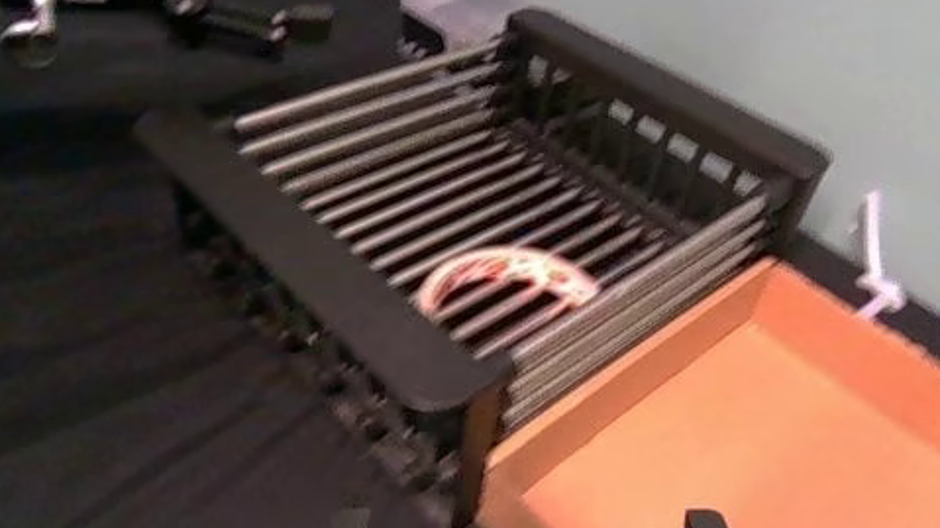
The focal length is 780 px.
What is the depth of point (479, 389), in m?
0.25
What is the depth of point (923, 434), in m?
0.36
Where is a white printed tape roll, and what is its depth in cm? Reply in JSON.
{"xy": [503, 262], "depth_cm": 39.6}
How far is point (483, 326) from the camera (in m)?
0.38
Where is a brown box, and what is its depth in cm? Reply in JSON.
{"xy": [874, 481], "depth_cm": 34.2}
